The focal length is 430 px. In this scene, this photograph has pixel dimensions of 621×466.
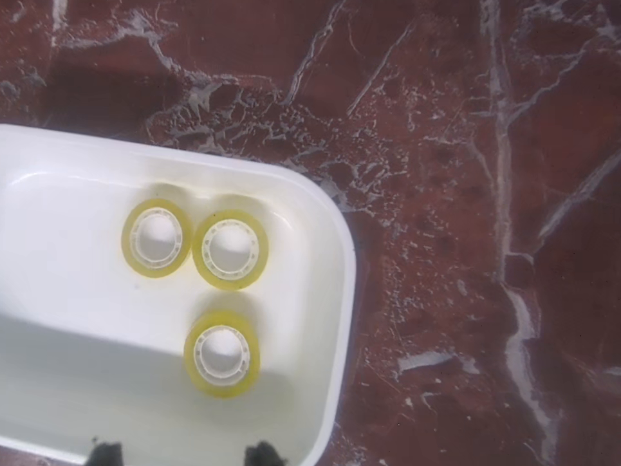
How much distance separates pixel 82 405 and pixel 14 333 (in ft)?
0.227

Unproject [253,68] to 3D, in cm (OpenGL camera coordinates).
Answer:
(-4.0, 10.5, -29.4)

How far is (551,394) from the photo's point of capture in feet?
1.086

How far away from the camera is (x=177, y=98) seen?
11.16 inches

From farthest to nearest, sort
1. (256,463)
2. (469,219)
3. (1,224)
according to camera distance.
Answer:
1. (469,219)
2. (1,224)
3. (256,463)

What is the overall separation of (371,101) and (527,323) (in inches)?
6.45

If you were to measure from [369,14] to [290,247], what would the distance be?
0.505ft

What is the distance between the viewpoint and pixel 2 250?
256 millimetres

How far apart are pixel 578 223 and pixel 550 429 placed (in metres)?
0.122

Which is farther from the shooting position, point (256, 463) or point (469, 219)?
point (469, 219)

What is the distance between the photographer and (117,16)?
10.83 inches

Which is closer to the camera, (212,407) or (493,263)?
(212,407)

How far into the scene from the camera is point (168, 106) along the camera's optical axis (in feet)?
0.926

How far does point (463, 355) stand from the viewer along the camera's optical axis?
321mm

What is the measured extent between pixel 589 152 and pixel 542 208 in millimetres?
44

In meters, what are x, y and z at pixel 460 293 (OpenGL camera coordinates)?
(0.089, -0.036, -0.320)

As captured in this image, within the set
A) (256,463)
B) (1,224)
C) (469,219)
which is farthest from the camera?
(469,219)

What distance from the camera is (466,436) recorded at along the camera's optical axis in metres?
0.321

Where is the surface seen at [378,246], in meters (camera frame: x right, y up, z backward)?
(0.040, -0.007, -0.310)

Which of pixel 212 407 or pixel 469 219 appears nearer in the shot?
pixel 212 407

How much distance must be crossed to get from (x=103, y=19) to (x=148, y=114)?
72 millimetres

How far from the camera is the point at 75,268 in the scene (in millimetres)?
267

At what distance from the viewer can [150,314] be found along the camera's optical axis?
27.7 cm
